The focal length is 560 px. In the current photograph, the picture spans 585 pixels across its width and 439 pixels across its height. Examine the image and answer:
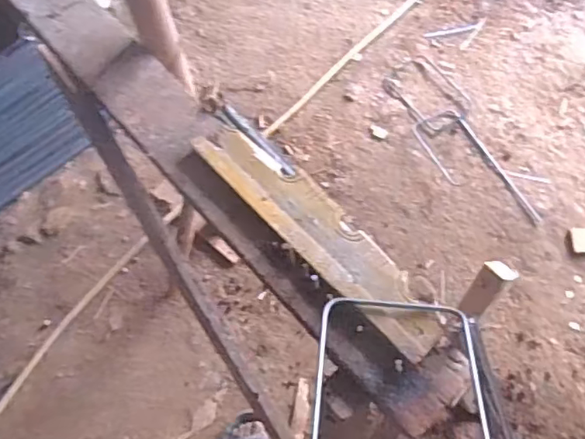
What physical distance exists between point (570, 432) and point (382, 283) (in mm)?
951

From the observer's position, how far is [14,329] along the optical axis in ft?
5.931

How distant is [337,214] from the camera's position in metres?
0.788

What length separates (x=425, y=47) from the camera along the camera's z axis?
188.5 cm

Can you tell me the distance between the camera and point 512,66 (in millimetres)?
1787

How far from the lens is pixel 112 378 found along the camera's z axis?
1.607m

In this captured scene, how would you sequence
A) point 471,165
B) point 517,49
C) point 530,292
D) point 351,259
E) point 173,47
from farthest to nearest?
point 517,49, point 471,165, point 530,292, point 173,47, point 351,259

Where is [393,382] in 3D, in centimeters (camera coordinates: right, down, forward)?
(12.9, 20.5, 70.1)

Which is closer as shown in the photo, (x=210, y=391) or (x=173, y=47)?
(x=173, y=47)

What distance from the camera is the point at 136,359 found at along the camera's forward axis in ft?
5.291

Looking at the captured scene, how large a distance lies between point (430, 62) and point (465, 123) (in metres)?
0.286

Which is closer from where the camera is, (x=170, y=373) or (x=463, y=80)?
(x=170, y=373)

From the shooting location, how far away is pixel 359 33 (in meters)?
1.924

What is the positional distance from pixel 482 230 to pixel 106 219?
1131 mm

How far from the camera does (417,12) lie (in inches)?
76.65

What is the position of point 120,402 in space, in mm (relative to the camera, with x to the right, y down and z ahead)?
(-463, 496, 1573)

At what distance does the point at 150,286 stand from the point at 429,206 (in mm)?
849

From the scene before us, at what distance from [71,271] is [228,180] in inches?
42.57

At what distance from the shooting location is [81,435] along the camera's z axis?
5.079 feet

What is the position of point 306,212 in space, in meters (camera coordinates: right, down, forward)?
(0.021, -0.010, 0.790)

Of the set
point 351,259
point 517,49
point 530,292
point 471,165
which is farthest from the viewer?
point 517,49

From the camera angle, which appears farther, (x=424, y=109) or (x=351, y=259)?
(x=424, y=109)

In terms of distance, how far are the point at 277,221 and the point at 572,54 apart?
154.4 centimetres
